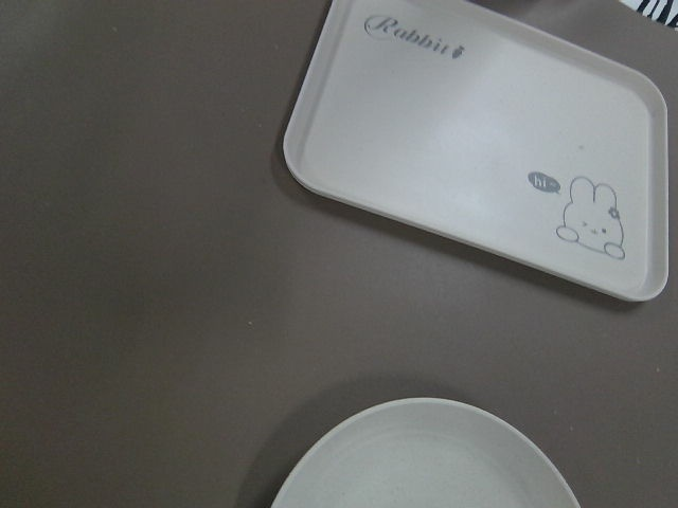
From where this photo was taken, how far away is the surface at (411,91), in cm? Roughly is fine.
40 cm.
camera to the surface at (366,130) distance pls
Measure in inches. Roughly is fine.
15 in.
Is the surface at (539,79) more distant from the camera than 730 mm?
No.
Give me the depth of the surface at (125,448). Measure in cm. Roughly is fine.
27 cm.
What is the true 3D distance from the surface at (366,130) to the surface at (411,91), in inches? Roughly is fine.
2 in.
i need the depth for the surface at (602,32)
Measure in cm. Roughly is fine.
47 cm.
